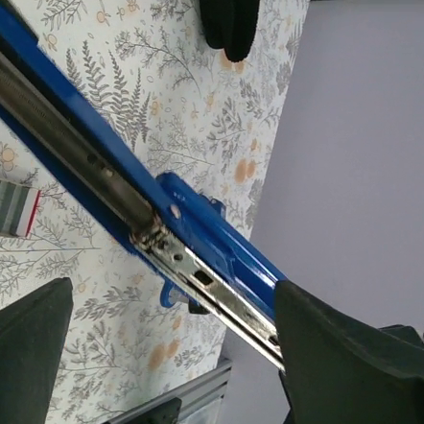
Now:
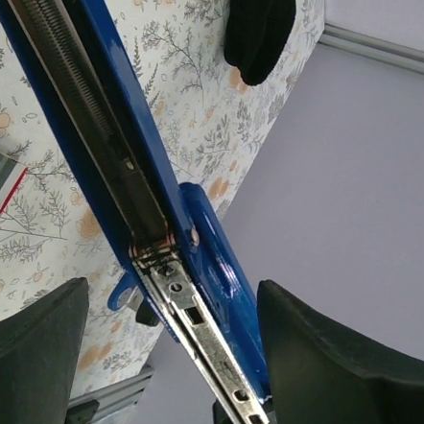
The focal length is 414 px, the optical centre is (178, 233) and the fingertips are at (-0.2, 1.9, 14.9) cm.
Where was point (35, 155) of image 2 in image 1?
[46, 179]
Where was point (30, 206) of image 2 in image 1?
[55, 224]
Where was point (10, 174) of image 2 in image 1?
[26, 199]
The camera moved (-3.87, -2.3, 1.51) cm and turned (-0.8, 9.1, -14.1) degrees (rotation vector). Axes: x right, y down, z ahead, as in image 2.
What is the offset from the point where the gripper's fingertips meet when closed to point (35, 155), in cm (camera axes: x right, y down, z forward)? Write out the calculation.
Match in image 1: (46, 179)
Lens distortion: small
Corrected for the turn = (46, 179) rotated by (0.8, -9.1, 14.1) degrees = (-11, 129)
Shift in x = -11 - 35 = -46 px
Pixels from centre = -11 - 178 = -189 px
Depth = (focal length * move right - pixels from centre * move ahead) / shift = (414 * (-3.87) - (-189) * 1.51) / (-46) = (-1602.18 - (-285.39)) / (-46) = -1316.79 / (-46) = 28.6 cm
Right of the camera = (x - centre x) * depth / focal length = (35 - 178) * 28.6 / 414 = -9.9 cm
Down from the camera = (y - centre y) * depth / focal length = (155 - 233) * 28.6 / 414 = -5.4 cm
From the fingertips = (right, down, depth) - fingertips = (-9.9, -5.4, 28.6) - (-0.2, 1.9, 14.9) = (-9.7, -7.3, 13.7) cm
Would closing now pinch that exact spot? no
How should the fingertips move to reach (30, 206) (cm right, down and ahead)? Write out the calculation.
Match in image 1: (55, 224)
Lens distortion: small
Corrected for the turn = (55, 224) rotated by (0.8, -9.1, 14.1) degrees = (-13, 178)
Shift in x = -13 - 30 = -43 px
Pixels from centre = -13 - 178 = -191 px
Depth = (focal length * move right - pixels from centre * move ahead) / shift = (414 * (-3.87) - (-191) * 1.51) / (-43) = (-1602.18 - (-288.41)) / (-43) = -1313.77 / (-43) = 30.6 cm
Right of the camera = (x - centre x) * depth / focal length = (30 - 178) * 30.6 / 414 = -10.9 cm
Down from the camera = (y - centre y) * depth / focal length = (206 - 233) * 30.6 / 414 = -2.0 cm
From the fingertips = (right, down, depth) - fingertips = (-10.9, -2.0, 30.6) - (-0.2, 1.9, 14.9) = (-10.7, -3.9, 15.7) cm
Would closing now pinch that exact spot? no
